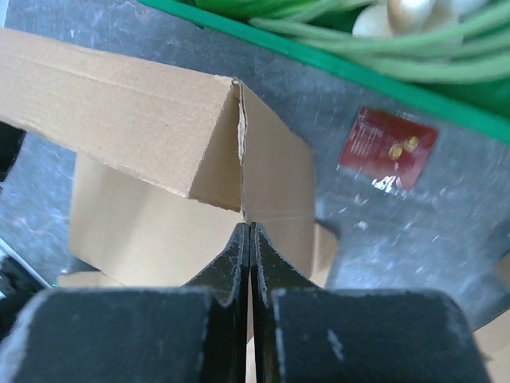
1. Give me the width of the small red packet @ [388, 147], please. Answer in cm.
7.1 cm
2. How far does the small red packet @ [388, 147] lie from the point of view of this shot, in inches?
11.2 in
